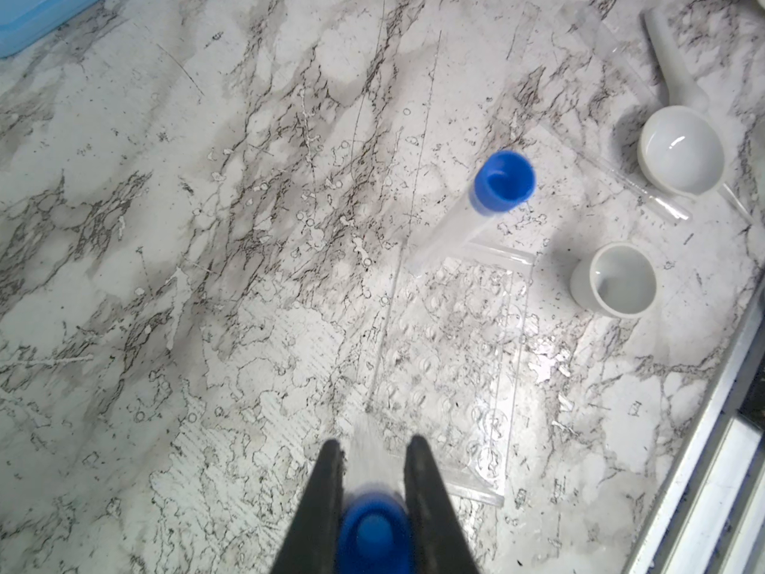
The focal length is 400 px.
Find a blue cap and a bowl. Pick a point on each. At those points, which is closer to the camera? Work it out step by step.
Blue cap: pixel (503, 173), depth ≈ 12.1 cm
Bowl: pixel (679, 151), depth ≈ 29.1 cm
Comparison: 12.1 < 29.1
Answer: blue cap
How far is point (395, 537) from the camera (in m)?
0.072
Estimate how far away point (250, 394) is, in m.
0.249
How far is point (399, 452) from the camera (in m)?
0.247
